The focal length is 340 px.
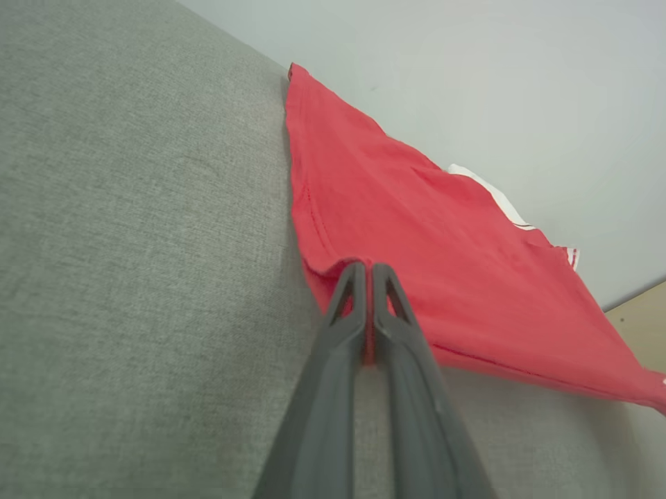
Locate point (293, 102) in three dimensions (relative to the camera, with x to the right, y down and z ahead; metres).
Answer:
(-0.032, -0.120, 0.282)

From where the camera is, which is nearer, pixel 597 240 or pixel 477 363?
pixel 477 363

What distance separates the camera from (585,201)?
31.96 inches

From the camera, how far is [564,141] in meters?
0.684

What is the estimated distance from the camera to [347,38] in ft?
1.727

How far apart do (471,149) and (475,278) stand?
54.1 centimetres

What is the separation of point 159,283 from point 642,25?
82.6 cm

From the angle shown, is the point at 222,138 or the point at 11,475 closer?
the point at 11,475

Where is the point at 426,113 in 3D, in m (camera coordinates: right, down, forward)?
(0.174, -0.253, 0.620)

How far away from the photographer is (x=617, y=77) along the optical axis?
1.951ft

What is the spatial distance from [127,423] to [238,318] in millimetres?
54

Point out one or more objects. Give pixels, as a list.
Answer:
- garment [438,263]

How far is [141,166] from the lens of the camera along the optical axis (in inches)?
6.42

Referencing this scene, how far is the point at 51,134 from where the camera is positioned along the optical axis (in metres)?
0.148

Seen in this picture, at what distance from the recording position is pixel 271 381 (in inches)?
5.52

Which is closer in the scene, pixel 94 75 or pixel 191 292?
pixel 191 292

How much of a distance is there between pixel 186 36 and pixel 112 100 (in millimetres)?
125

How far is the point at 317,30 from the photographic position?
0.516 m
